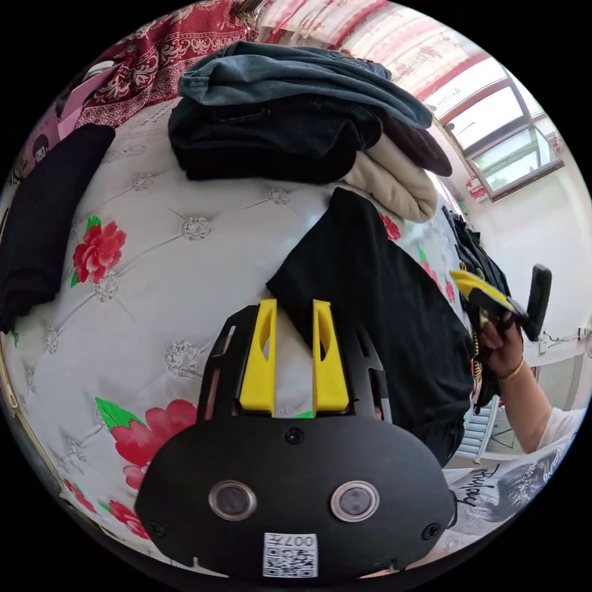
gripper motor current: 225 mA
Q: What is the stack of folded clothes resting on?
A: the flowered bed cover
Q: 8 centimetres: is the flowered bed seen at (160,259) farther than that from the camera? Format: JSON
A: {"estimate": true}
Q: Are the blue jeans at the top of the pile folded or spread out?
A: The blue jeans are folded.
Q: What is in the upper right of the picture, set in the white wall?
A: It is a window.
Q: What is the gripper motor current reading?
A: 225 mA
